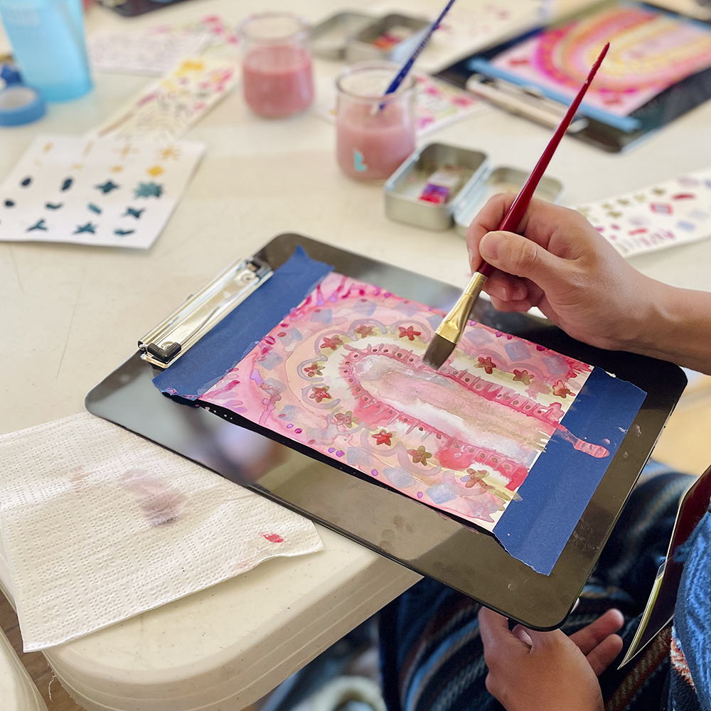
### How wide is the glass jar with pink water at x=374, y=120, so I know how far to open the claw?
2.1 in

### How long is the glass jar with pink water at x=374, y=120?
3.1 in

### how far the clipboard clip at x=202, y=311 from the watercolor paper at x=404, y=400
5.2 in

### Estimate depth: the watercolor paper at x=404, y=400.
22.1 in

